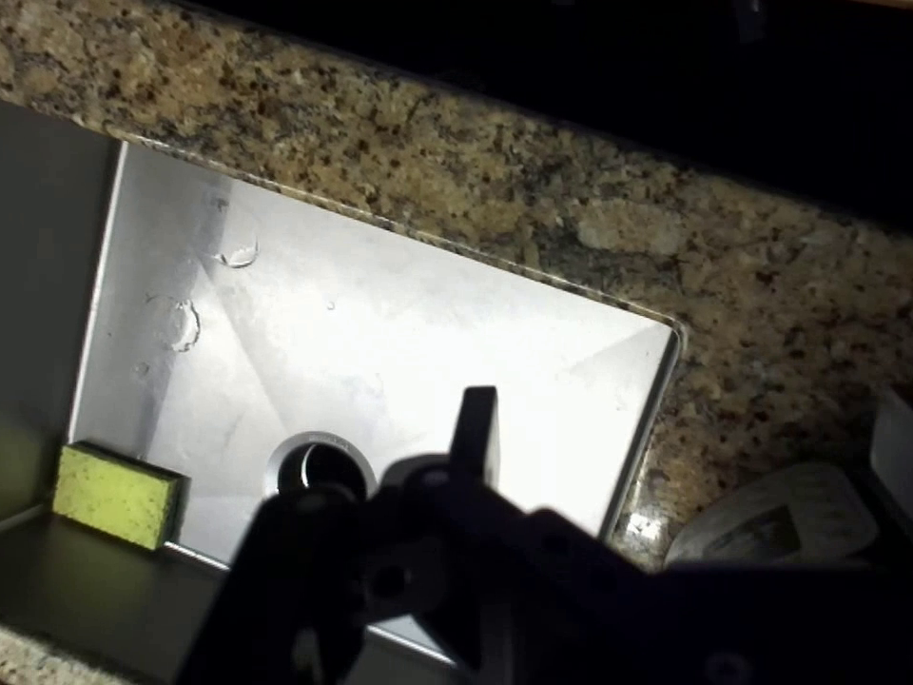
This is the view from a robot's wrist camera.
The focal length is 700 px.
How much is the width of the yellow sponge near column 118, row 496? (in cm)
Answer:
It measures about 7.9 cm.
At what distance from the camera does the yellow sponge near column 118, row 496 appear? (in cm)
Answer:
Its depth is about 67.2 cm.
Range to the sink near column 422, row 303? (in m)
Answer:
Roughly 0.607 m.
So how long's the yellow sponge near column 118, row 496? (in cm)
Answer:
around 12.6 cm
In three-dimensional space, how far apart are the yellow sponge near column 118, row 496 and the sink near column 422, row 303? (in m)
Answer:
0.361 m or so.
